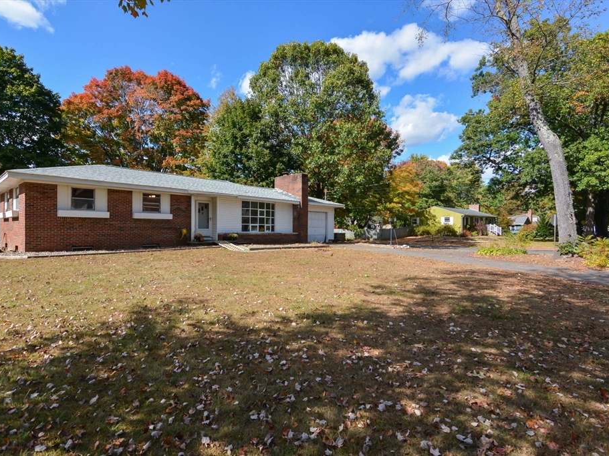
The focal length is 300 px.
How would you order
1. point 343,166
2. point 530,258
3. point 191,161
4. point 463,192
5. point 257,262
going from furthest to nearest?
1. point 463,192
2. point 191,161
3. point 343,166
4. point 530,258
5. point 257,262

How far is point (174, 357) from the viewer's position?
3.60 meters

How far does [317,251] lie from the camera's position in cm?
1596

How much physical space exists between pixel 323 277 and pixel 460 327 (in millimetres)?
4201

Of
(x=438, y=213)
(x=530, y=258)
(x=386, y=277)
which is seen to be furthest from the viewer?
(x=438, y=213)

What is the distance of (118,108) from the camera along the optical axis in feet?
88.8

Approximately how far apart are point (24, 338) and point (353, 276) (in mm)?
7276

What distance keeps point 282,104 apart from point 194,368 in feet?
85.1

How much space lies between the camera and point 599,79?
1599 centimetres

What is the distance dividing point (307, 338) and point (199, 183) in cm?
1567

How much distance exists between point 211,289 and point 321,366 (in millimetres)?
3998

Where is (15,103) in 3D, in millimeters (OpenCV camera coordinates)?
(-21626, -9333, 21285)

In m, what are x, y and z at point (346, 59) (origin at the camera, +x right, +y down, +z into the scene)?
(3.65, -14.85, 26.60)

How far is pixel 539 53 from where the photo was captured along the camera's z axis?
1423 centimetres

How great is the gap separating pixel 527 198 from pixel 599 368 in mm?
27956

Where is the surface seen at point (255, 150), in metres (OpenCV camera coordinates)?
(-4.35, -6.73, 25.80)

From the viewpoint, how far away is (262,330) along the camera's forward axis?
4.51m

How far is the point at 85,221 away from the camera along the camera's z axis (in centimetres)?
1234

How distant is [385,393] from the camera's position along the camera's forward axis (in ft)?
10.0

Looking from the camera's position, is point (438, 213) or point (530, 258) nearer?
point (530, 258)

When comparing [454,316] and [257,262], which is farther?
[257,262]

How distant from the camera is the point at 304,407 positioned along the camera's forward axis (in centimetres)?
280

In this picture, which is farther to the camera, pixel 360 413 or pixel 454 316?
pixel 454 316
